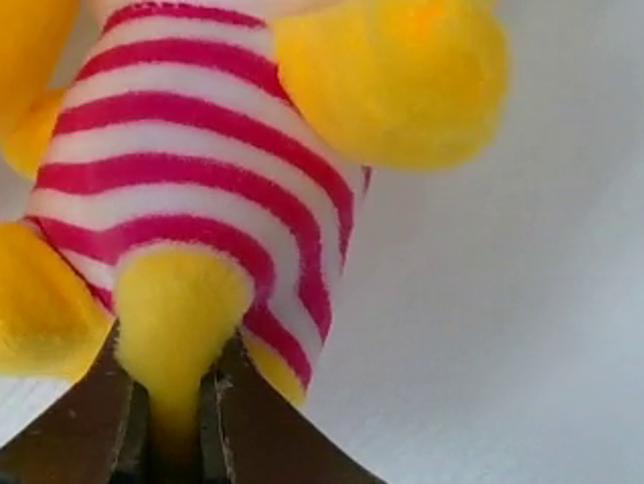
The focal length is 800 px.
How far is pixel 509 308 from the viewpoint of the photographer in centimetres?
25.8

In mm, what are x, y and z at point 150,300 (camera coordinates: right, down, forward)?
(-27, 9, 121)

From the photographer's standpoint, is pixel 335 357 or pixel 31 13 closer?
pixel 31 13

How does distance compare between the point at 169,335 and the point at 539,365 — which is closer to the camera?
the point at 169,335

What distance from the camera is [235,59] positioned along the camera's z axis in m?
0.149

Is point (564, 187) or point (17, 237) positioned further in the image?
point (564, 187)

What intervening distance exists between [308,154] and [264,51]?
0.071 ft

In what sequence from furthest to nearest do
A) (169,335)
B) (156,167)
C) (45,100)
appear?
(45,100) → (156,167) → (169,335)

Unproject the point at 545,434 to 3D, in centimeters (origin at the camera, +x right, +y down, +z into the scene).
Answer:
(6.7, 5.8, 25.6)

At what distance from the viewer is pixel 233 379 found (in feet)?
0.348

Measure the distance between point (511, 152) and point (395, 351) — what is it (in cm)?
7.3

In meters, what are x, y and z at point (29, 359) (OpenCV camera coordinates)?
(-0.056, 0.023, 0.146)

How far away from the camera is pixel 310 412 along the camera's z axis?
252 millimetres

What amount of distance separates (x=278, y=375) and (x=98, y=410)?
0.053m

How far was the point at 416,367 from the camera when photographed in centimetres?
25.5

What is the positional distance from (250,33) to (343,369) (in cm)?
13.1

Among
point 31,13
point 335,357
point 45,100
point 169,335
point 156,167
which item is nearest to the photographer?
point 169,335

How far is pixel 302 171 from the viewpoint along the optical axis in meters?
0.149

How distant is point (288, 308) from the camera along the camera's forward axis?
144 millimetres

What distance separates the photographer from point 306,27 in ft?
0.497

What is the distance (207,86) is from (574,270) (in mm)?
155

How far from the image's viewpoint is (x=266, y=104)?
148 mm

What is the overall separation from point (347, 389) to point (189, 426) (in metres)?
0.166
